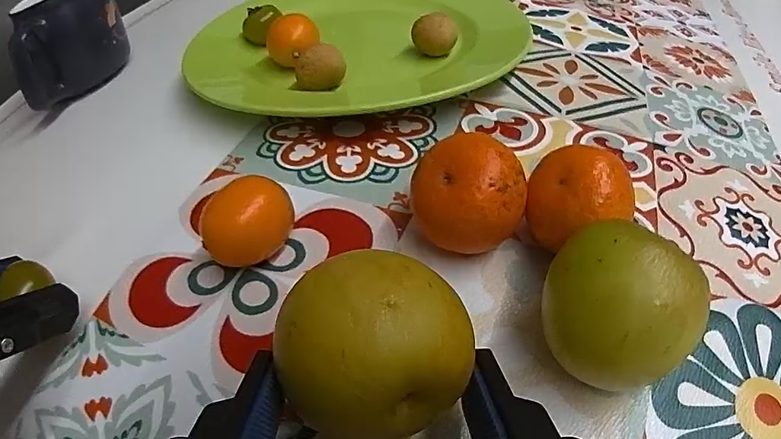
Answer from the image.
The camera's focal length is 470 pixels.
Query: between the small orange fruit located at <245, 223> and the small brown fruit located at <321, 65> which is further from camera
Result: small brown fruit
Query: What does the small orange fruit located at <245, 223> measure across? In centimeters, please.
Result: 3.5
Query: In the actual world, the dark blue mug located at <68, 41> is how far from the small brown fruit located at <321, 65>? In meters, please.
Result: 0.201
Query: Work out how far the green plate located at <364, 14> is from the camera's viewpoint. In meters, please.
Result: 0.323
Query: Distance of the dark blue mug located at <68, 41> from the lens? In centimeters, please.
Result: 26.3
